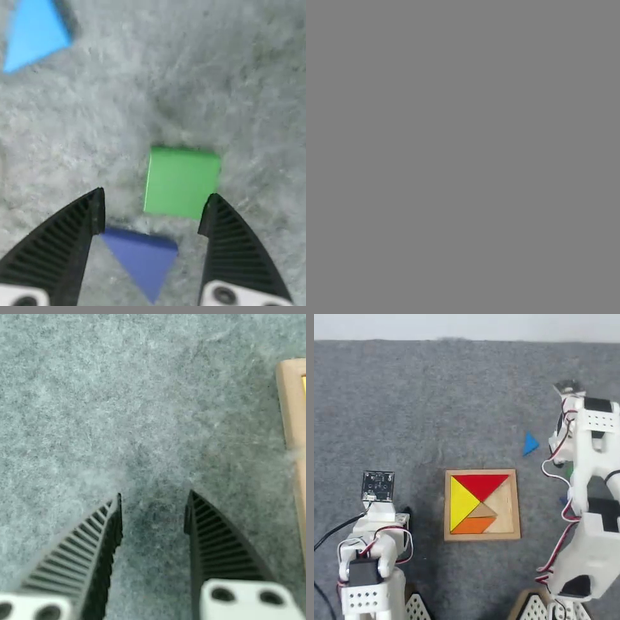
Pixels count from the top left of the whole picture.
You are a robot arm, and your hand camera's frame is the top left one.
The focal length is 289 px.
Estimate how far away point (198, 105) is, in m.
0.142
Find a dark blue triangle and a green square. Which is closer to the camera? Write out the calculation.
Dark blue triangle: at (141, 257), depth ≈ 17.7 cm
Green square: at (182, 181), depth ≈ 15.1 cm
Comparison: 15.1 < 17.7
Answer: green square
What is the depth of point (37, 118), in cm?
14.8
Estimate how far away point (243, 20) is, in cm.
12.6
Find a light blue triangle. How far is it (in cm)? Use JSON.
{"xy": [35, 32], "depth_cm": 12.2}
